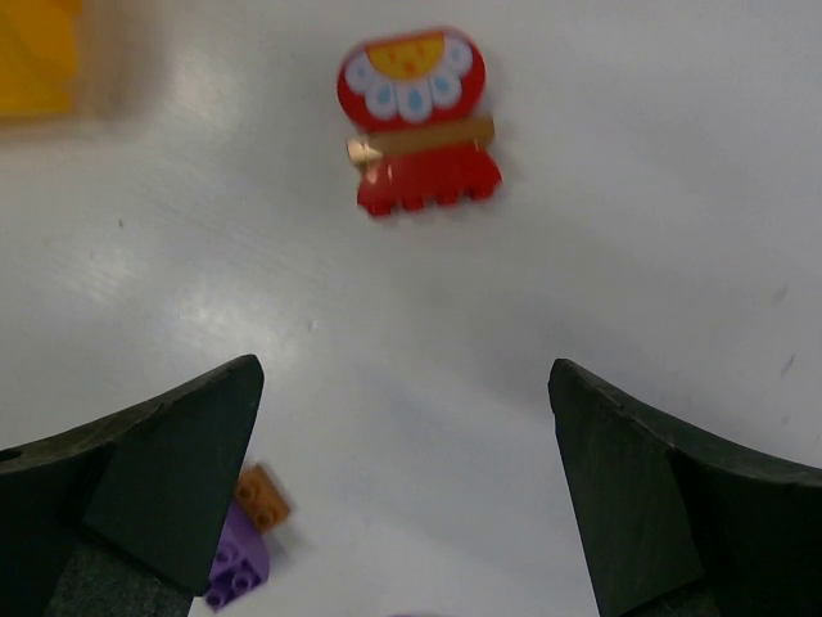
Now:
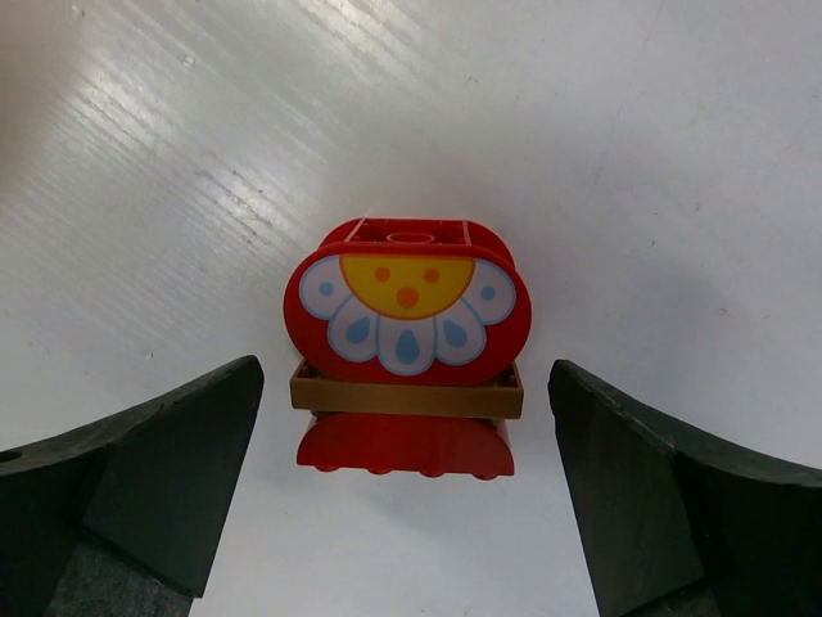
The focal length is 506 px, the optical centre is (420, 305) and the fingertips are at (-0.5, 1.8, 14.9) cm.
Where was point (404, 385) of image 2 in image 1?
[418, 129]
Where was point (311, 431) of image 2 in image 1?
[364, 179]
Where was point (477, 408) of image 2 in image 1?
[465, 136]
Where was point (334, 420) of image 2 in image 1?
[378, 167]
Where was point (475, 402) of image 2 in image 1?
[464, 132]
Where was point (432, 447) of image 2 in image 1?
[442, 173]
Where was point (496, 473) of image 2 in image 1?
[487, 184]
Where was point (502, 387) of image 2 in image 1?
[479, 123]
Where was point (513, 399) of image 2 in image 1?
[487, 124]
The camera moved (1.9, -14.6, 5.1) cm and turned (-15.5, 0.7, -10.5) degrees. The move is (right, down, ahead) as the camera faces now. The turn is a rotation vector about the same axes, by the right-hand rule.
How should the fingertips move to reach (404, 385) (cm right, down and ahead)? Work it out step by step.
In image 1: (418, 129)
Lens distortion: small
With the camera's turn undone = (418, 129) rotated by (15.5, -0.7, 10.5) degrees = (462, -42)
Disparity in y = -42 - 385 = -427 px
Pixels from centre = -42 - 305 = -347 px
Depth = (focal length * move down - pixels from centre * move ahead) / disparity = (506 * (-14.6) - (-347) * 5.1) / (-427) = (-7387.6 - (-1769.7)) / (-427) = -5617.9 / (-427) = 13.2 cm
Right of the camera = (x - centre x) * depth / focal length = (404 - 420) * 13.2 / 506 = -0.4 cm
Down from the camera = (y - centre y) * depth / focal length = (385 - 305) * 13.2 / 506 = 2.1 cm
Offset = (right, down, depth) - fingertips = (-0.4, 2.1, 13.2) - (-0.5, 1.8, 14.9) = (0.1, 0.3, -1.7) cm
Would closing now pinch that exact spot? maybe
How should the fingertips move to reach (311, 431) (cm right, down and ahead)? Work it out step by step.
In image 1: (364, 179)
Lens distortion: small
With the camera's turn undone = (364, 179) rotated by (15.5, -0.7, 10.5) degrees = (391, 9)
Disparity in y = 9 - 431 = -422 px
Pixels from centre = 9 - 305 = -296 px
Depth = (focal length * move down - pixels from centre * move ahead) / disparity = (506 * (-14.6) - (-296) * 5.1) / (-422) = (-7387.6 - (-1509.6)) / (-422) = -5878 / (-422) = 13.9 cm
Right of the camera = (x - centre x) * depth / focal length = (311 - 420) * 13.9 / 506 = -3.0 cm
Down from the camera = (y - centre y) * depth / focal length = (431 - 305) * 13.9 / 506 = 3.5 cm
Offset = (right, down, depth) - fingertips = (-3.0, 3.5, 13.9) - (-0.5, 1.8, 14.9) = (-2.5, 1.7, -1.0) cm
Would closing now pinch that exact spot? maybe
